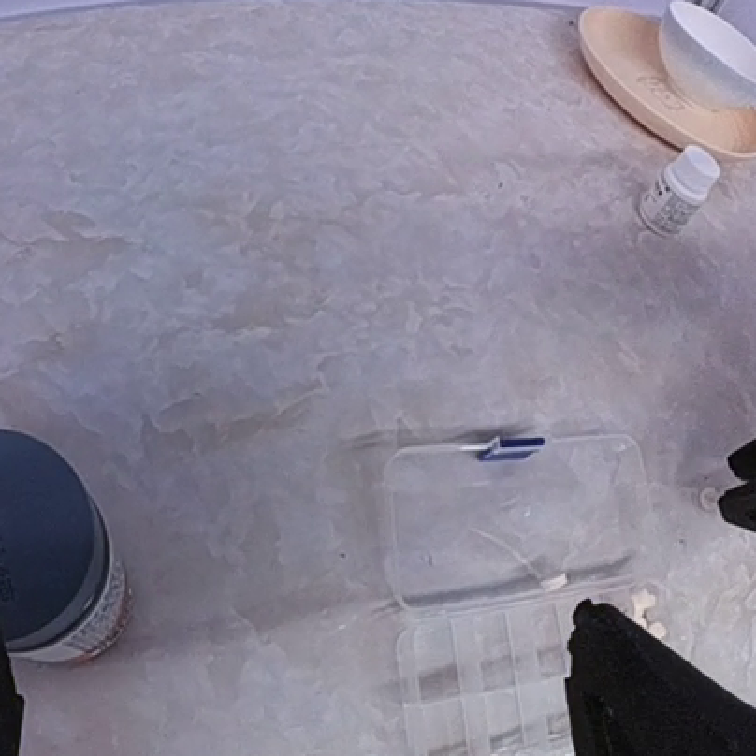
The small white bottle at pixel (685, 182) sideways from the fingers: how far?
25.5 cm to the right or so.
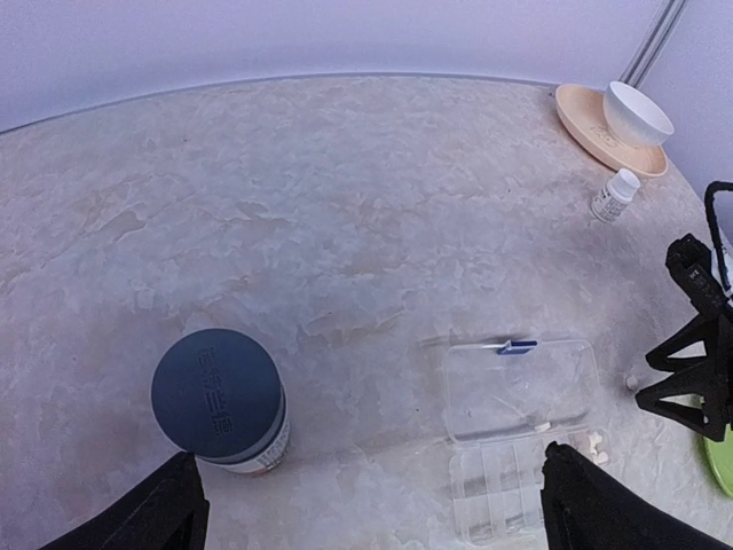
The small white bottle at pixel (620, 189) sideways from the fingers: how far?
26.6 cm to the right or so.
